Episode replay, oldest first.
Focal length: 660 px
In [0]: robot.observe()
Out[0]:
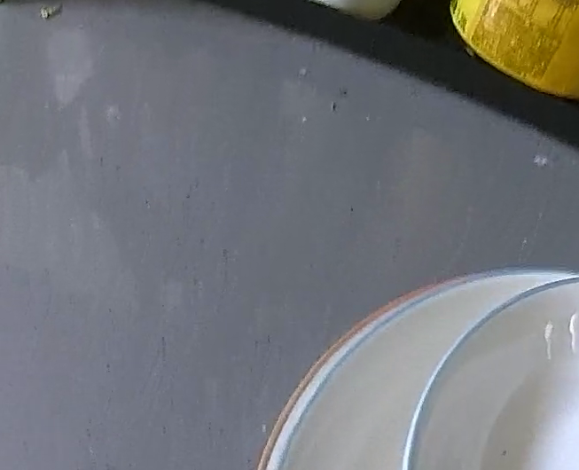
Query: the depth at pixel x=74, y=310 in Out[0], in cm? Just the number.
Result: 23.9
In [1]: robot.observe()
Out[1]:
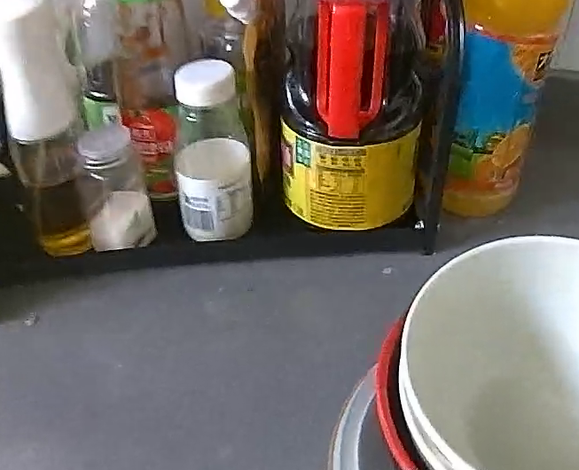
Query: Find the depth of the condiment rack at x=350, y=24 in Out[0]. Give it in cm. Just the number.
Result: 31.3
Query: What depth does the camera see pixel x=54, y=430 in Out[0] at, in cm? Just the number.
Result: 21.5
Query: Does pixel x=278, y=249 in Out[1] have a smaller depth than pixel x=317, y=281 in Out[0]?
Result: no
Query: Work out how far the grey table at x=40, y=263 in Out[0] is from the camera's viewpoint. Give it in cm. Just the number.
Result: 24.8
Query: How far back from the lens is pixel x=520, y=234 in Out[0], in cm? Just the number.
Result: 27.6
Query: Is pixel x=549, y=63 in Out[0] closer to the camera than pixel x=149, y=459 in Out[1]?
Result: yes
